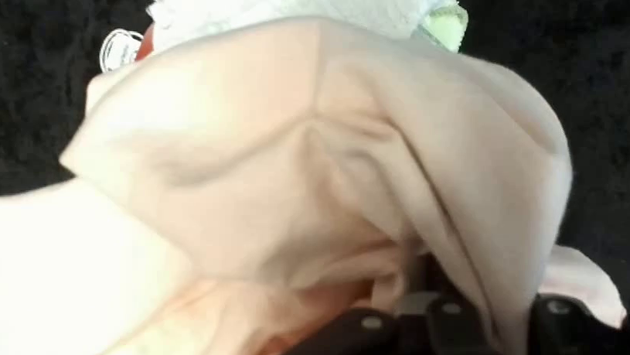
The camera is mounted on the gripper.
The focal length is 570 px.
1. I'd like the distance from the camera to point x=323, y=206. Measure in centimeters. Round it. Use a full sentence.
The distance from the camera to point x=323, y=206 is 15cm.
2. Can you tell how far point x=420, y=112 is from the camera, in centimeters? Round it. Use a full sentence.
From the viewpoint of this photo, point x=420, y=112 is 14cm away.
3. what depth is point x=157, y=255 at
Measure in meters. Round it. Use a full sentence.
From the viewpoint of this photo, point x=157, y=255 is 0.17m away.
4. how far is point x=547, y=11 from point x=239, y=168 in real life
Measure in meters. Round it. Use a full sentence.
From point x=239, y=168 to point x=547, y=11 it is 0.25m.
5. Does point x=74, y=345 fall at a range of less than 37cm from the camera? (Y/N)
Y
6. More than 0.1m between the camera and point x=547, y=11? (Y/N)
Y
